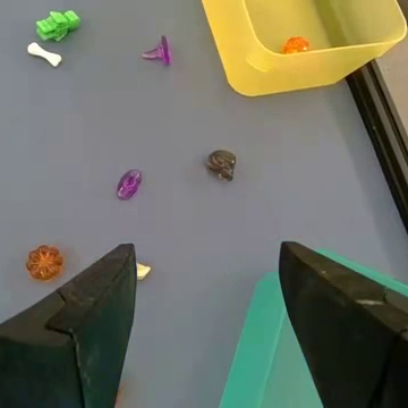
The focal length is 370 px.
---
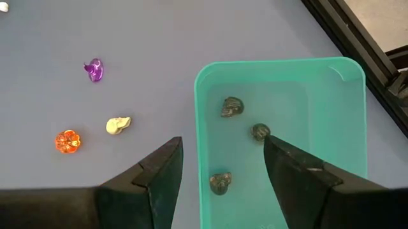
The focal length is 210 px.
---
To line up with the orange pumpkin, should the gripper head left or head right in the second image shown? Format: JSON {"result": "left"}
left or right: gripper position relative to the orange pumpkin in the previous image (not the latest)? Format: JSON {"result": "right"}
